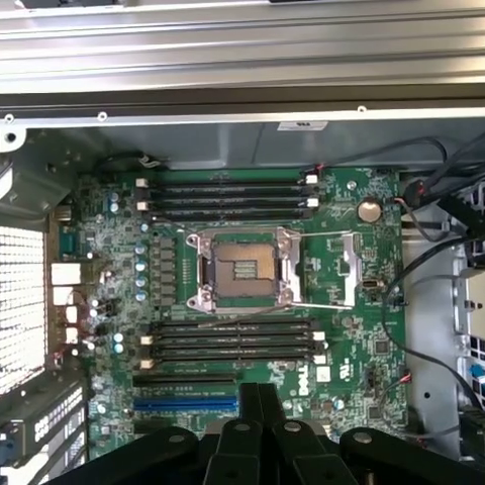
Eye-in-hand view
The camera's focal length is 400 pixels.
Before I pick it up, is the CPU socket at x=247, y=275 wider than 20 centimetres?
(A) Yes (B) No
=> (B) No
